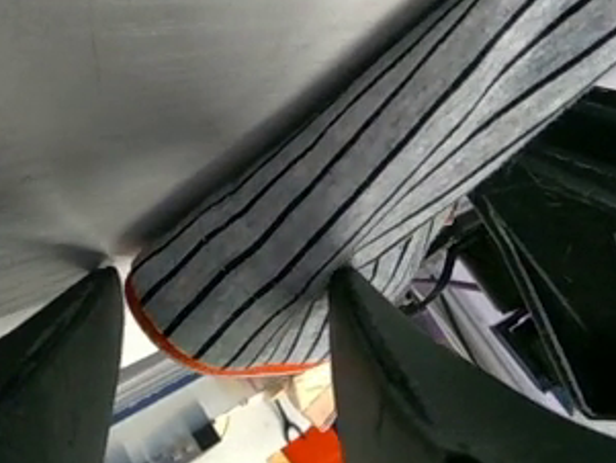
How long would a straight line from the spot at pixel column 379, row 39 to the spot at pixel column 201, row 136 be? Report lengths in metres.
0.033 metres
Measure the straight-line distance from the spot at pixel column 105, row 78 to the spot at pixel column 80, row 312. Report lengths in metres.
0.044 metres
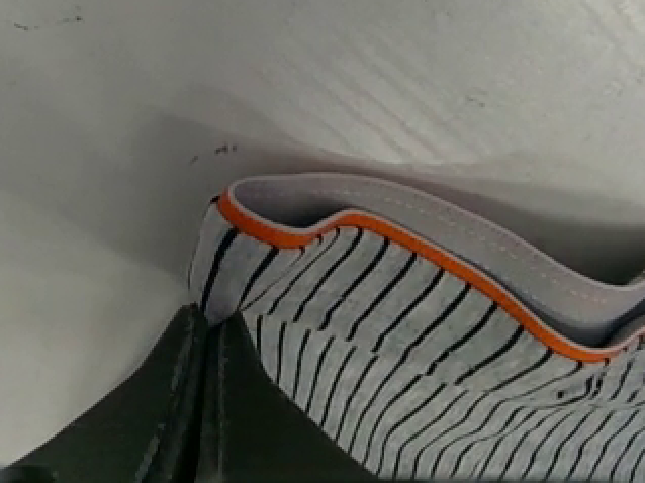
How long would a straight line from the spot at pixel column 474, row 285 to the spot at pixel column 176, row 336 be? Report lengths in metres.
0.067 metres
Measure the straight-line distance from the spot at pixel column 146, row 267 to the spot at pixel column 411, row 362. Report lengths in metres.
0.065 metres
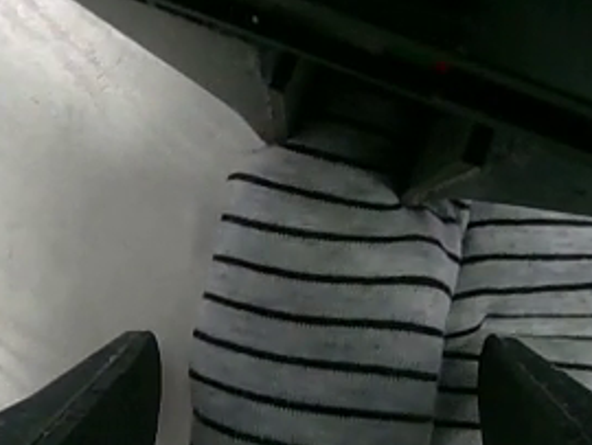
How long would a straight line from the spot at pixel column 452, row 419 to the spot at pixel column 44, row 270 be? Report lengths in metres.
0.076 metres
Measure the straight-line distance from the spot at pixel column 231, row 84 to the spot at pixel column 415, row 275. Report lengths in metres.
0.045 metres
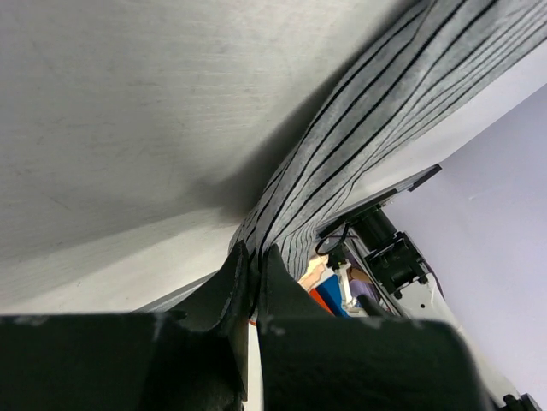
How long would a straight line from the spot at pixel column 402, row 226 to the spot at pixel column 463, row 81 be? Report lengths in metres.
0.794 metres
Measure the straight-line distance from the spot at pixel column 183, row 76 to the spot at pixel column 514, row 340. Report lengths in metres.
0.959 metres
